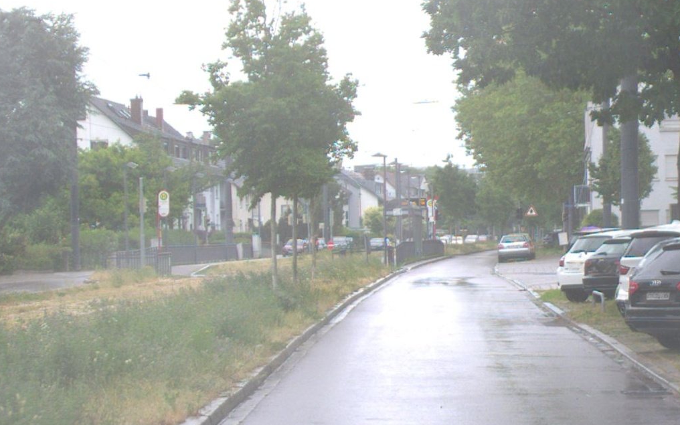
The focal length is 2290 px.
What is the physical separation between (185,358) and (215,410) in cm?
388

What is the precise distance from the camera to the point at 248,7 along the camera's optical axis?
140ft

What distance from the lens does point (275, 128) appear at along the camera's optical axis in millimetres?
42424

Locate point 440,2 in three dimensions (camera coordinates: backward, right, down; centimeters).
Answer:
(-4290, 188, -390)

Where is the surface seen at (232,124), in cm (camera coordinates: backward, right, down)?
(-4241, -198, -162)

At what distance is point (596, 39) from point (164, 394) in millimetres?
22936

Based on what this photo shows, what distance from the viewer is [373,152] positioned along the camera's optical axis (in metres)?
56.1

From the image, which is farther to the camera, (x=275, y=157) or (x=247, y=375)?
(x=275, y=157)

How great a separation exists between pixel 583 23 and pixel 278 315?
1082cm

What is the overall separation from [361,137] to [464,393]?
2711cm

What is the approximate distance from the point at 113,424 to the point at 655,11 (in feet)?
86.1

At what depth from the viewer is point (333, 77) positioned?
4222 cm

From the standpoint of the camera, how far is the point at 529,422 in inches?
724

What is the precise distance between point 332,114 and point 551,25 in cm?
458

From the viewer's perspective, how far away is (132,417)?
55.1 feet

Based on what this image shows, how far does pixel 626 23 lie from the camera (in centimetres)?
3956

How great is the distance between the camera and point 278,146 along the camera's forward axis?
42155 mm

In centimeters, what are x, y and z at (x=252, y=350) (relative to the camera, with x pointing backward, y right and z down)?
(-2431, -93, 145)

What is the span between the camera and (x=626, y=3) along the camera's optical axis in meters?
40.1
